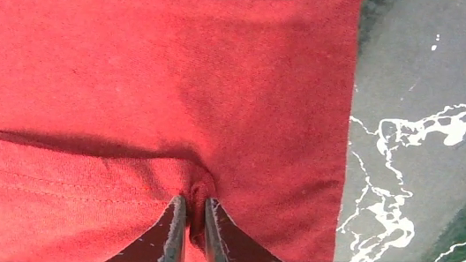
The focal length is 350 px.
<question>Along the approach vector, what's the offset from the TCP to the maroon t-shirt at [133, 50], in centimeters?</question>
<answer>Around 4.0 centimeters.</answer>
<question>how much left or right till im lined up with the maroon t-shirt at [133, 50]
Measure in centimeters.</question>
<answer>Left by 2.4 centimeters.</answer>
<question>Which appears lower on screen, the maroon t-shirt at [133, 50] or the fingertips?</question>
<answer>The fingertips.</answer>
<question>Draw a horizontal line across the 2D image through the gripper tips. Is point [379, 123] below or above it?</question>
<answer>Above.</answer>
